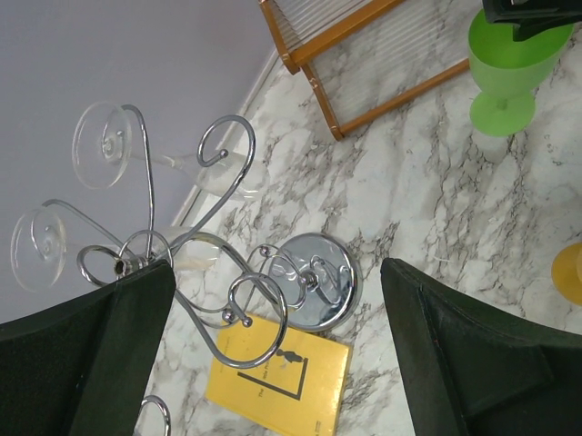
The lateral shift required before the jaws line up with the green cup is 226 millimetres to the right.
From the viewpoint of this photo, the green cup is 358 millimetres away.
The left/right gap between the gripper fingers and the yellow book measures 1 millimetre to the right.
